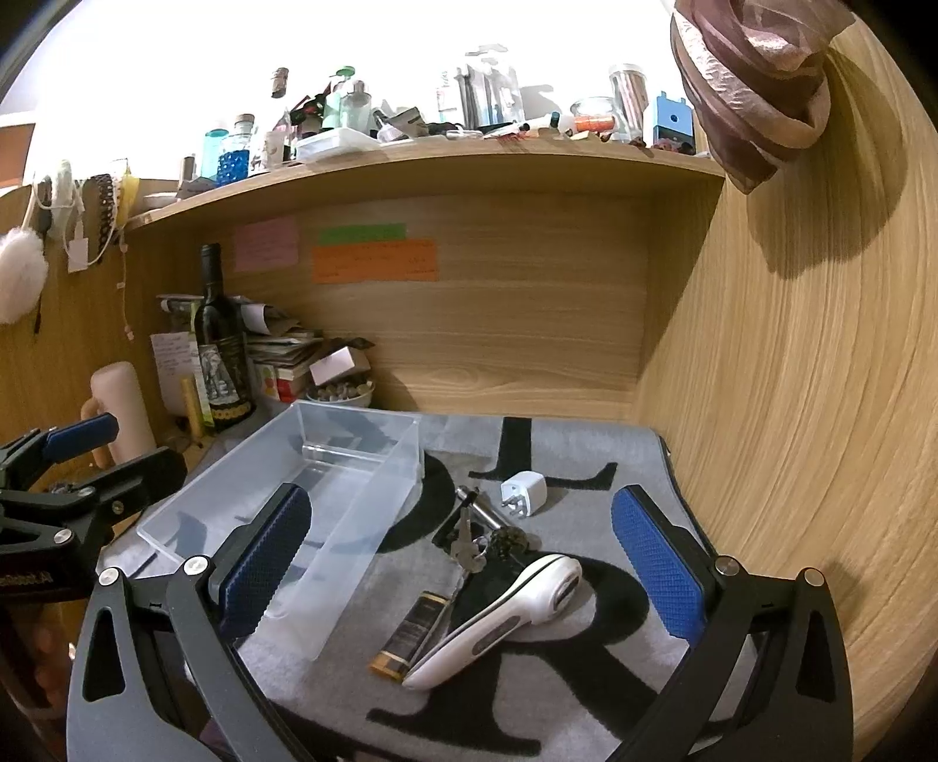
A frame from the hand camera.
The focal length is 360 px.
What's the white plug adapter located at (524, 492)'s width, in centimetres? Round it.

Just about 5 cm.

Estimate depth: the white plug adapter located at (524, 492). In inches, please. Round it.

Its depth is about 13 in.

